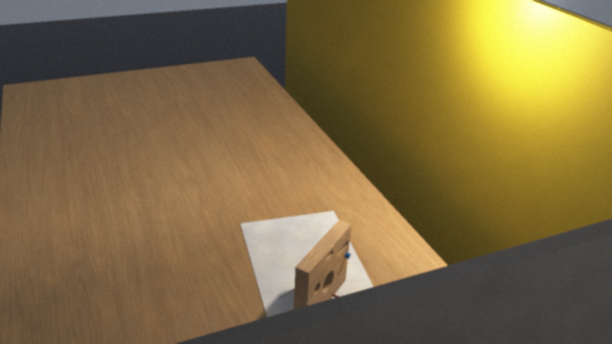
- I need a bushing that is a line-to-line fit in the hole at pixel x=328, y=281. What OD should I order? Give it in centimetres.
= 4.9
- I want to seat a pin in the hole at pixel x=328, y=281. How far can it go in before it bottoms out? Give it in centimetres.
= 1.3
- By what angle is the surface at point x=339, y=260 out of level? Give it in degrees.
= 90
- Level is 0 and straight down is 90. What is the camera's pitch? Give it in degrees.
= 32
